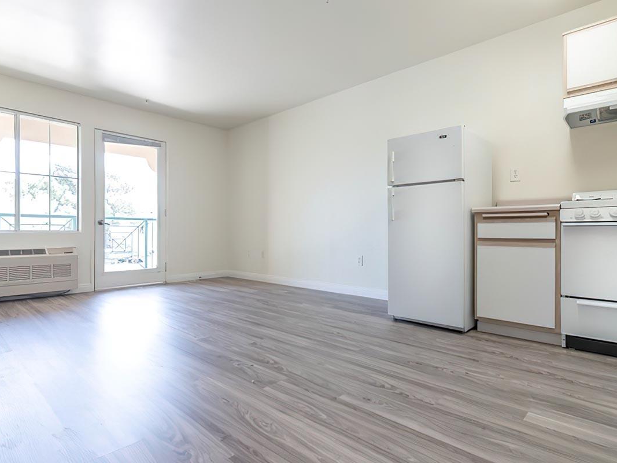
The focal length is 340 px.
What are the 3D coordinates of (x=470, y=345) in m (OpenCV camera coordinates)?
(1.10, 0.78, 2.32)

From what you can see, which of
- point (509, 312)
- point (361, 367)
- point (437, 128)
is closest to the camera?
point (361, 367)

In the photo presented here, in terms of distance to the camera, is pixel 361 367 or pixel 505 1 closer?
pixel 361 367

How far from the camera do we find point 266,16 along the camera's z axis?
9.02ft

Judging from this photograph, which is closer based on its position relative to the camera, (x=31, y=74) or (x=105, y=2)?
(x=105, y=2)

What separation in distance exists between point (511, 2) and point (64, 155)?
199 inches

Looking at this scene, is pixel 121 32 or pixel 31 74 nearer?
pixel 121 32

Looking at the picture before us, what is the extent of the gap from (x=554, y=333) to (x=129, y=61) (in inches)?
174

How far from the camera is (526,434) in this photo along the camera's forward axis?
127cm

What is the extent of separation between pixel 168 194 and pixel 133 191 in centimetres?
50

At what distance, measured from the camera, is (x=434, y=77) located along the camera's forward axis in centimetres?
347

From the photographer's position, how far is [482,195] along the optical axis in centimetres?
285

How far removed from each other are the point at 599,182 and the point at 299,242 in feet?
10.7

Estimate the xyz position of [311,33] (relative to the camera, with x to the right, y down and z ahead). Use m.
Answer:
(0.02, -1.76, 3.00)

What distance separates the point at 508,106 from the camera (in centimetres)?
300

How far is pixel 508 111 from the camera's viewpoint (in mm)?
2999

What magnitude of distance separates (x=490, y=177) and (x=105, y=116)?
15.6 feet

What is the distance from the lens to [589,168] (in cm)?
261

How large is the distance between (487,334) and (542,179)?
135 centimetres

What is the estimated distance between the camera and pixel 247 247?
5656 millimetres

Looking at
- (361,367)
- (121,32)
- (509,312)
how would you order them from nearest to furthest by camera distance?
(361,367) < (509,312) < (121,32)

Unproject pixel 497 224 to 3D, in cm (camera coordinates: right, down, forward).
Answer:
(142, -5, 257)

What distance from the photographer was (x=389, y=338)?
2.44m
